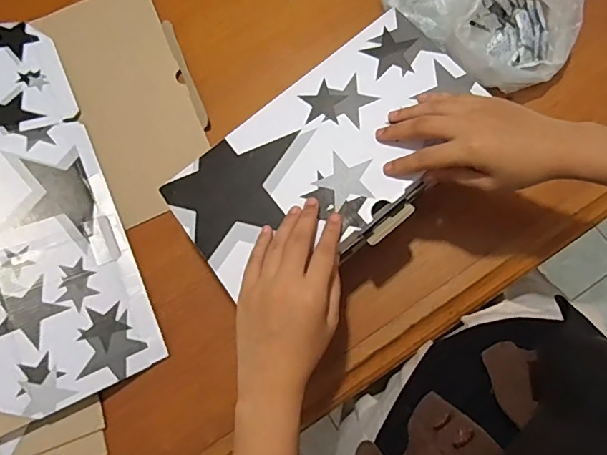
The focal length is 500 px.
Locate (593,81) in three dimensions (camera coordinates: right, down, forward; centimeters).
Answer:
(34.0, -17.1, 53.6)

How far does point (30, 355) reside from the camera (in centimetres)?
50.6

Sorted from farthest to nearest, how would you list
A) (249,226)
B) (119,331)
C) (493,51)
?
1. (119,331)
2. (493,51)
3. (249,226)

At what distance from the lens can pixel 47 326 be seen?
0.515 metres

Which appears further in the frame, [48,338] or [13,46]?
[13,46]

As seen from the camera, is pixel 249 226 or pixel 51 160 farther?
pixel 51 160

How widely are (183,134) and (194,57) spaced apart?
93 millimetres

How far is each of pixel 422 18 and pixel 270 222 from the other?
0.262 m

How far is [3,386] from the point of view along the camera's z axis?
49.3 cm

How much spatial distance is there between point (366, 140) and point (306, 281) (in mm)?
138

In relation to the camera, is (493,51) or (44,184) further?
(44,184)

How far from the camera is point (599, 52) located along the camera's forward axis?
0.527 meters

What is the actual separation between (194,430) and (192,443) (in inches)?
0.47

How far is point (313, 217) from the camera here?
0.413m

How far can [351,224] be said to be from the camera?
1.371ft

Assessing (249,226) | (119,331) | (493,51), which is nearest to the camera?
(249,226)

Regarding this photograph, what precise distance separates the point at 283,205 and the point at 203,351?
7.88 inches

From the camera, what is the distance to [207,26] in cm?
57.7

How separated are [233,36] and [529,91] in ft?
1.137

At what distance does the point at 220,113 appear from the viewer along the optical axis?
563mm

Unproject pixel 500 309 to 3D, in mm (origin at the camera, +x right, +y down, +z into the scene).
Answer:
(191, 78, 474)

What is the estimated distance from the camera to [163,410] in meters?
0.533

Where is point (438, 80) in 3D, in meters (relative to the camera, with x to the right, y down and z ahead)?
(0.123, -0.134, 0.429)
